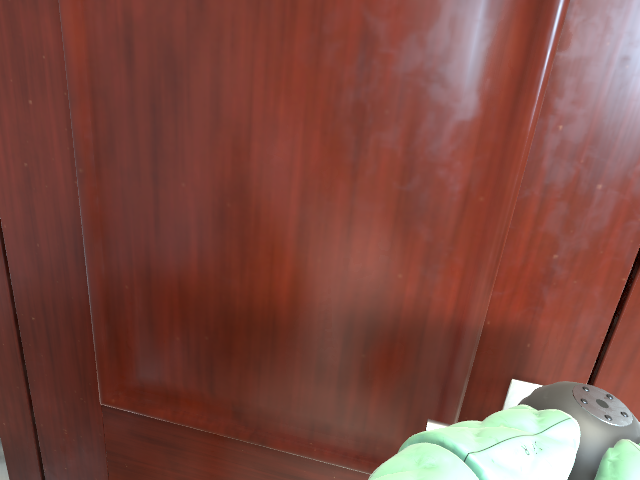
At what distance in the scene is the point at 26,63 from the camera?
613 mm

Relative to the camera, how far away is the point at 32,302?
0.76 metres

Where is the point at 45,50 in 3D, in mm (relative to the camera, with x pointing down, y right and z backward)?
(-227, -329, -601)

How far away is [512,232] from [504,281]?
2.39 inches

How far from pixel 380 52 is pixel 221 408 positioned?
55.6 cm

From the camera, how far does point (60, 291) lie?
74.0 cm

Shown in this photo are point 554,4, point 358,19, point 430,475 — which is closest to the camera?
point 430,475

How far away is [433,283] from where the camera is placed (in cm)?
60.4

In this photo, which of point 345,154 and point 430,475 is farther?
point 345,154

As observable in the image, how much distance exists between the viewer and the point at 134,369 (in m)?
0.77

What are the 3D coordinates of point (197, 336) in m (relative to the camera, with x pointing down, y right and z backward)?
(0.137, -0.174, -0.714)

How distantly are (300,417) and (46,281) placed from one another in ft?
1.39

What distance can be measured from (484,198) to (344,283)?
0.20 meters

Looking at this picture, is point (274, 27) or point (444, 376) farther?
point (444, 376)

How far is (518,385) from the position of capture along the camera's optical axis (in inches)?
24.42

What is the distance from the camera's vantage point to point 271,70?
0.55 m

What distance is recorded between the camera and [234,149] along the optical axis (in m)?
0.59

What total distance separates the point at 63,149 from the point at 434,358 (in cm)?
54.9

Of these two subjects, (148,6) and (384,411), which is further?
(384,411)

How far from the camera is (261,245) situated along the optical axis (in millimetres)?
635

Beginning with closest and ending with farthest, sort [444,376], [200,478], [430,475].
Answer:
[430,475]
[444,376]
[200,478]

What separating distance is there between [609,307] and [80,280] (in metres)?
0.69

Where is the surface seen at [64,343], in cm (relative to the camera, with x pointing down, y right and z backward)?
(16.0, -39.6, -77.9)
